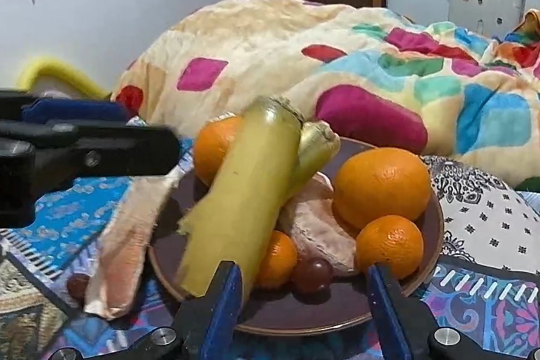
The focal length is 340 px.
Based on the photo, is the dark red grape seen at (312,276) too wide to grip with fingers that open to 4 centimetres?
No

What displacement of the pinkish root seen at (318,231), in camera-frame left/right, up/down and forward/back, would make it coincide with the dark red grape seen at (312,276)?
Left: 0.4 centimetres, then down: 2.1 centimetres, then back: 2.2 centimetres

What camera-frame translation would place the pinkish root seen at (318,231) exactly where the dark round plate seen at (312,320) is (left/right, up/down, forward/back)?
Left: 0.4 centimetres, then down: 4.0 centimetres, then back: 3.8 centimetres

